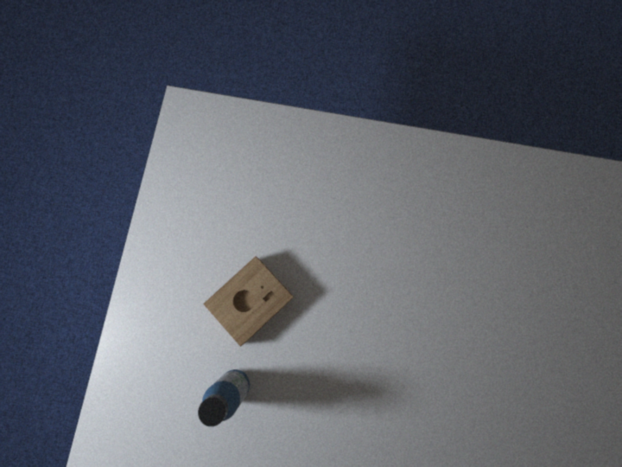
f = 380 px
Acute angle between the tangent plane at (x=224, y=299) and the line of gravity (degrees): 90
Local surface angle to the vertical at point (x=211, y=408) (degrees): 90
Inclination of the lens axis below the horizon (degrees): 80
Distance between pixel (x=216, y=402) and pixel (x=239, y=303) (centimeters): 15
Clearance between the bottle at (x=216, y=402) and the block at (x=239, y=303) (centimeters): 4
